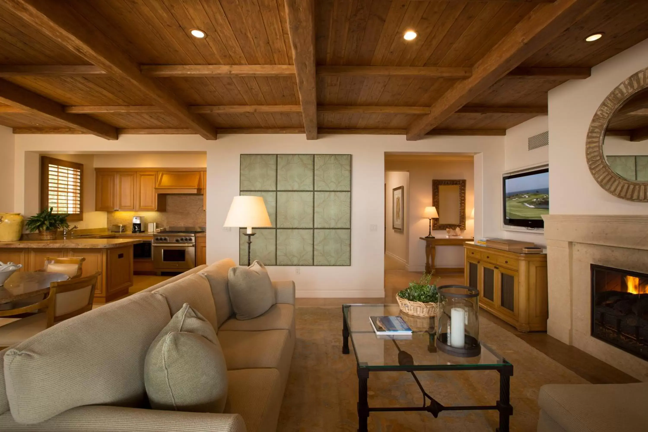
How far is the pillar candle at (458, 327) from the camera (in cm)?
177.7
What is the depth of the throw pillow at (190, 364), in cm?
108.5
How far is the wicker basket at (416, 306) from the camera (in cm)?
225.8
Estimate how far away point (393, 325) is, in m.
2.145
